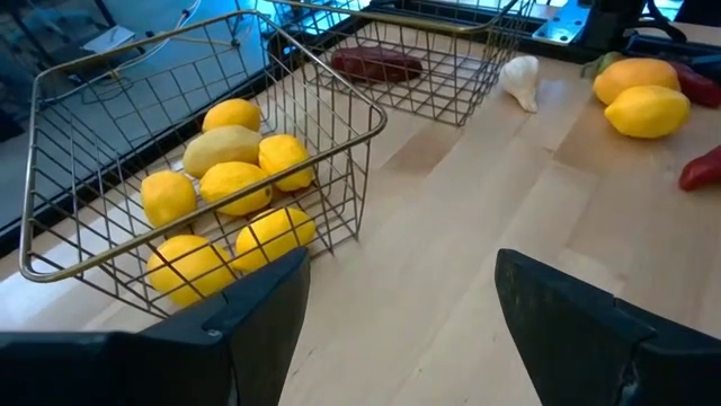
Would a ruler show the white garlic bulb at <519, 71> as wider than 0.8 inches? (yes/no)
Answer:
Yes
How far does the white garlic bulb at <519, 71> lie from the point of view of this shot (inches)? Spell it out.
Answer:
Seventeen inches
